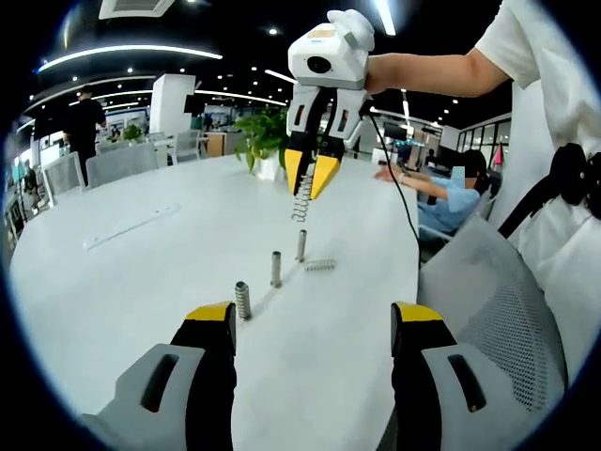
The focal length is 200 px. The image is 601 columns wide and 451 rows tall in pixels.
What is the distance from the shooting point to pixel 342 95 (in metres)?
0.174

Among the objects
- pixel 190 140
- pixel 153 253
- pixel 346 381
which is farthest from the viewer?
pixel 190 140

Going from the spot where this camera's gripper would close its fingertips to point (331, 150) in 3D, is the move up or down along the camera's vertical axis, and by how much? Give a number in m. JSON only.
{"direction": "up", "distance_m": 0.127}

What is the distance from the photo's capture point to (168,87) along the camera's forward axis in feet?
11.427

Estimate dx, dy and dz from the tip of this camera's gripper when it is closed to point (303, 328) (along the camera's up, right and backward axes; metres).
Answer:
(-0.073, -0.010, -0.101)

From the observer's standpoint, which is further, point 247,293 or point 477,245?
point 477,245

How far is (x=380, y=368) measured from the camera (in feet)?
0.548

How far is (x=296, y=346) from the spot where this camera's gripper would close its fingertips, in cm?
11.5

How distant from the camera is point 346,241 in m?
0.419

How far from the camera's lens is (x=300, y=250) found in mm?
328

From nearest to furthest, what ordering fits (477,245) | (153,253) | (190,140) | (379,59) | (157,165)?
(379,59) < (477,245) < (153,253) < (157,165) < (190,140)

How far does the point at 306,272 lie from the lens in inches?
12.35

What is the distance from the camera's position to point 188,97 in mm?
2774

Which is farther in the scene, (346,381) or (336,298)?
(336,298)

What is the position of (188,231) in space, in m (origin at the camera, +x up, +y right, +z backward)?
(-0.024, -0.254, -0.364)

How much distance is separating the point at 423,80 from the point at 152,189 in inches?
32.05

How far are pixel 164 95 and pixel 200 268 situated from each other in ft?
19.745

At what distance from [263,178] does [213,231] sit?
440mm

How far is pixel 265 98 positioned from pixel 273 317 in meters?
6.866

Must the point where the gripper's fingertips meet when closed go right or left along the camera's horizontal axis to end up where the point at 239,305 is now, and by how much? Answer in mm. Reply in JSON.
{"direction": "left", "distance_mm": 83}

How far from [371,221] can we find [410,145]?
14.988 feet

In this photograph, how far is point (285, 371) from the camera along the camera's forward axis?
0.527 ft

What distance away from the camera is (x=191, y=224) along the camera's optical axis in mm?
391

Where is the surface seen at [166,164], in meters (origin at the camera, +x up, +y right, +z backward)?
(0.801, -2.057, -2.258)

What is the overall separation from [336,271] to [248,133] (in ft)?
2.151

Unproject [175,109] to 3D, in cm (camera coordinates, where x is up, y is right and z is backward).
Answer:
(308.0, -371.6, -395.0)

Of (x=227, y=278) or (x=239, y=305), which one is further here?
(x=227, y=278)
